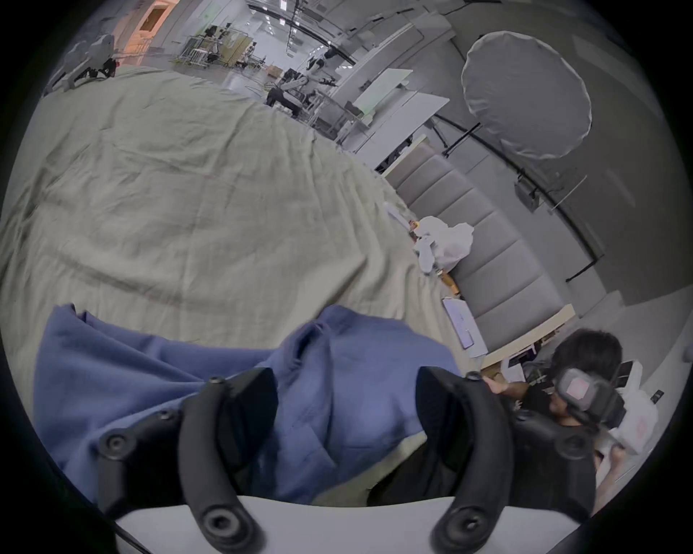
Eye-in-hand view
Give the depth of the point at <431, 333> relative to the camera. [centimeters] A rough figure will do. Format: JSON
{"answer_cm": 38}

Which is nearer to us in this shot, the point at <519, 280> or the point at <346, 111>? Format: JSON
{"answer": "point at <519, 280>"}

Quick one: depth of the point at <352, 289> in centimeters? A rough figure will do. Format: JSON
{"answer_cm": 28}

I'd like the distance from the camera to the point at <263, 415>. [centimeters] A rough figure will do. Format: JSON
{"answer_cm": 8}

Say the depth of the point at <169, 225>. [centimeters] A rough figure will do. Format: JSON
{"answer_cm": 14}

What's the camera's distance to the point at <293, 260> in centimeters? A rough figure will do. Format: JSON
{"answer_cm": 23}

